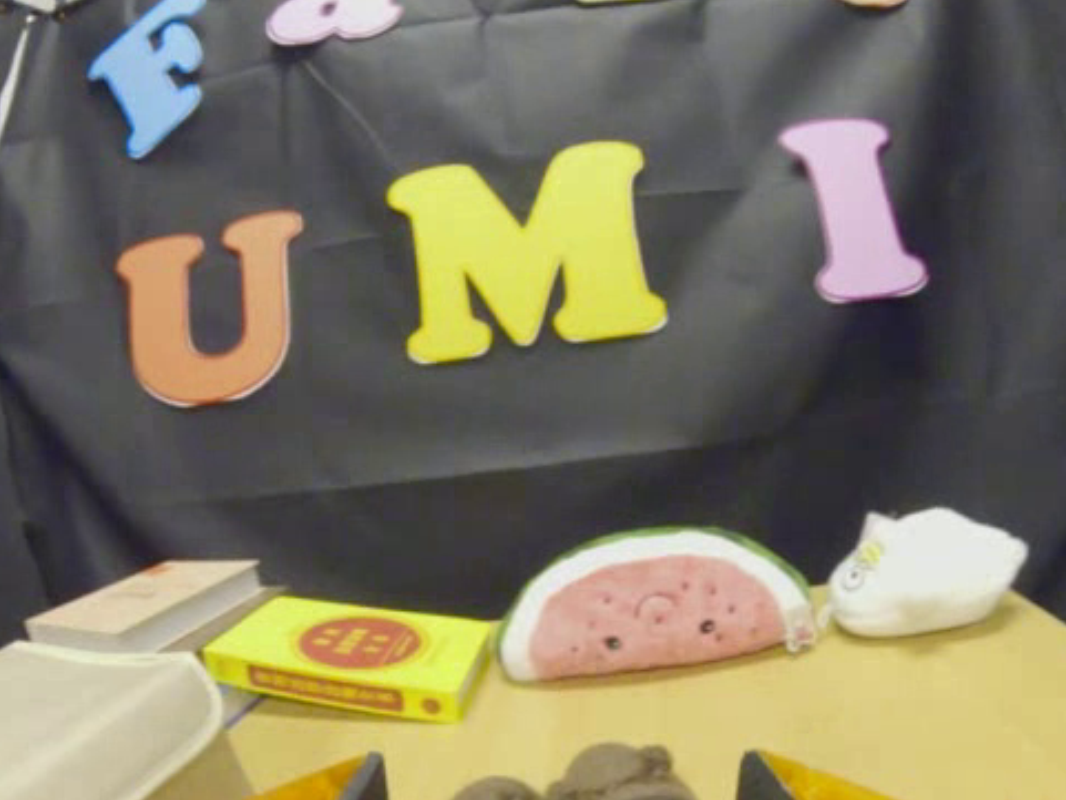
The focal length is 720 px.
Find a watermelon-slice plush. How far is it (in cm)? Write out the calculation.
Pixel: (657, 606)
Endpoints: (508, 619), (800, 583)
Size in pixels = sqrt((800 - 508)^2 + (619 - 583)^2) = 294 px
Real size: about 27.5 cm
Distance from the camera = focal length * real size / size in pixels = 720 * 27.5 / 294 = 67.3 cm
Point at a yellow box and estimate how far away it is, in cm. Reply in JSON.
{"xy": [351, 657], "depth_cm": 61.8}
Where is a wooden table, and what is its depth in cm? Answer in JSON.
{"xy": [1049, 743], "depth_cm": 38.3}
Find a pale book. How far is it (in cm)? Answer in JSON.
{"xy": [151, 603], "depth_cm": 64.8}
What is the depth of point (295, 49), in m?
0.946
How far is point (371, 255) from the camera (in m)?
0.960
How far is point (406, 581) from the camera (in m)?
0.966
